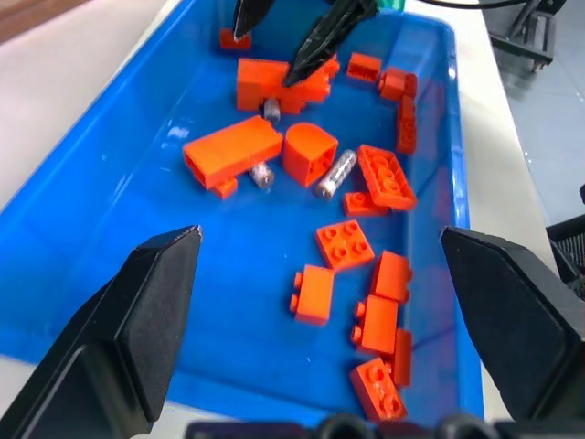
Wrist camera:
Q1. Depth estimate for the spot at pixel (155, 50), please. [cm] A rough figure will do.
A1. 25 centimeters

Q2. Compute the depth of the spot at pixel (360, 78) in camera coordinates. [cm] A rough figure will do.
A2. 34 centimeters

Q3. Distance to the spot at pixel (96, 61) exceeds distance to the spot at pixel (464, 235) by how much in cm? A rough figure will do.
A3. 23 centimeters

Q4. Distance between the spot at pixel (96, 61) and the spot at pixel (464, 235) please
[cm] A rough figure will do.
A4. 35 centimeters

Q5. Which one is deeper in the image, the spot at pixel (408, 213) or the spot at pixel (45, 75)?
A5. the spot at pixel (45, 75)

